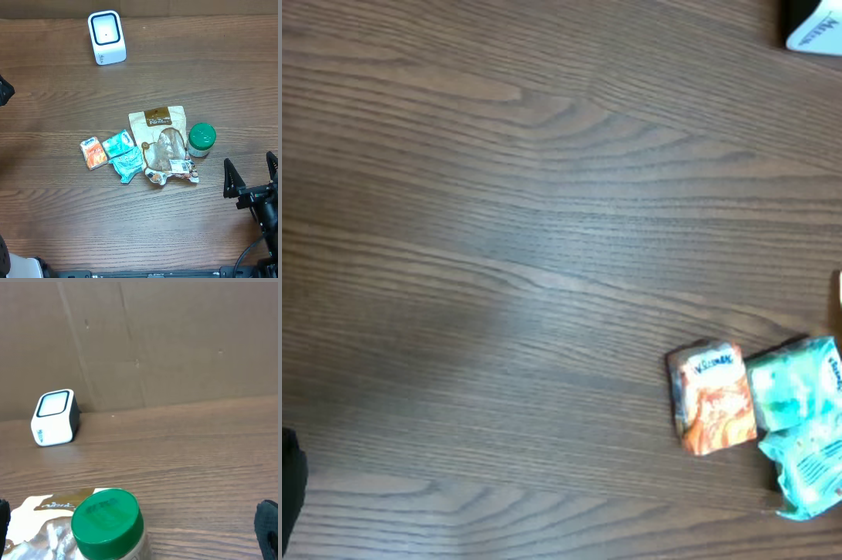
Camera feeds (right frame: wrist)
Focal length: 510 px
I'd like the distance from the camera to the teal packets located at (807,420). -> About 38.0 cm
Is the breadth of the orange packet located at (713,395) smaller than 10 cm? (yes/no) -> Yes
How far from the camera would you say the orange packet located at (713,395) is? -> About 36.3 cm
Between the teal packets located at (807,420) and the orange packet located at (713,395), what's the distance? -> About 8.2 cm
